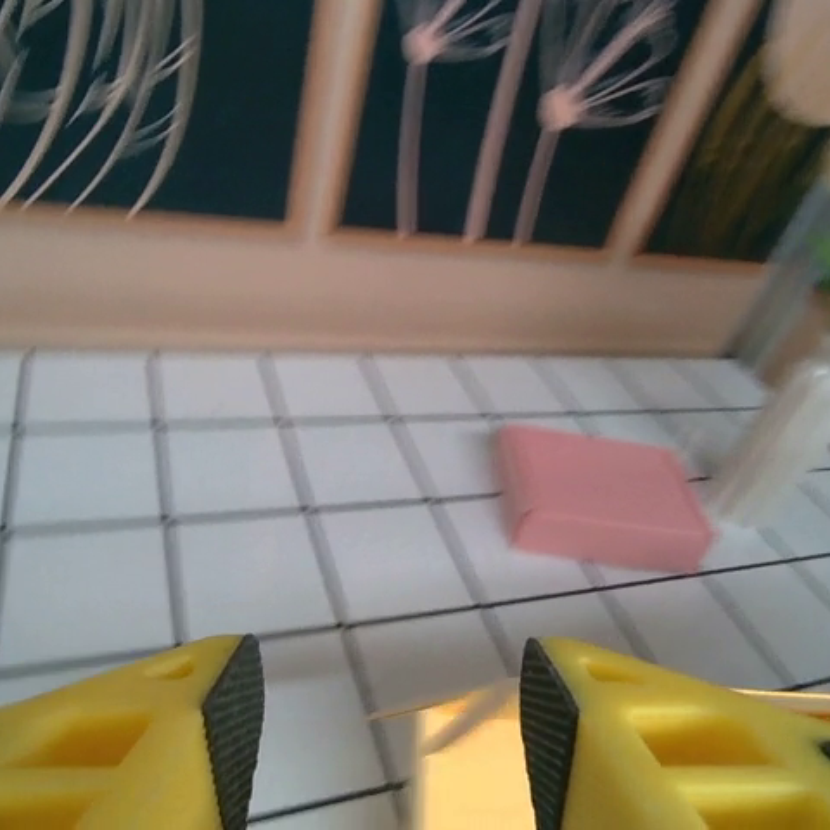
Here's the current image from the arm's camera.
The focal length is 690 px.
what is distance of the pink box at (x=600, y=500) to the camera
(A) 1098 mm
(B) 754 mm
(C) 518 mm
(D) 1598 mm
C
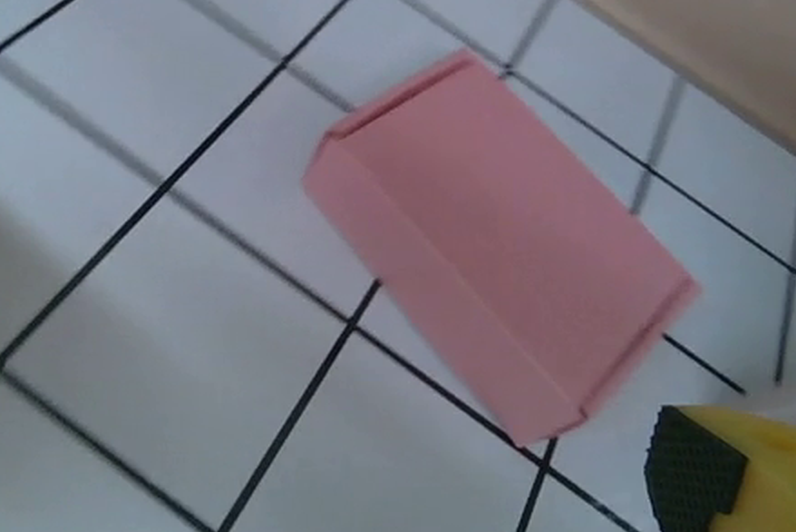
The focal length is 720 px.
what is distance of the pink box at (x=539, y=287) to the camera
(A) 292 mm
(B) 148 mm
A
